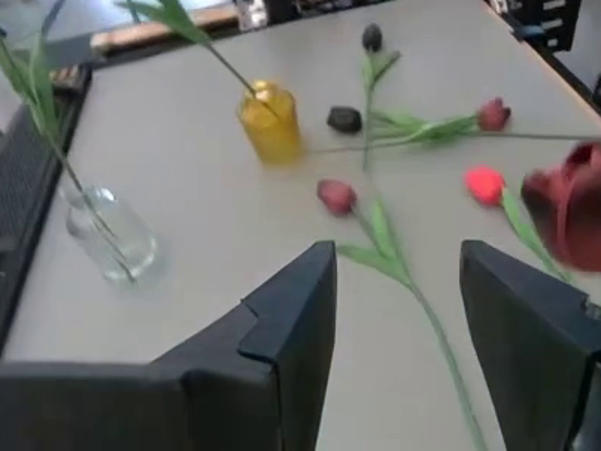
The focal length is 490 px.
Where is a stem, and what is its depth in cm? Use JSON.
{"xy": [416, 291], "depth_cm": 46.6}
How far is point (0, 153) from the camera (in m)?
1.219
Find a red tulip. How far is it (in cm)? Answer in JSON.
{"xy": [337, 194], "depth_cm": 53.7}
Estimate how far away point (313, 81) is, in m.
0.744
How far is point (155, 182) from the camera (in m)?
0.630
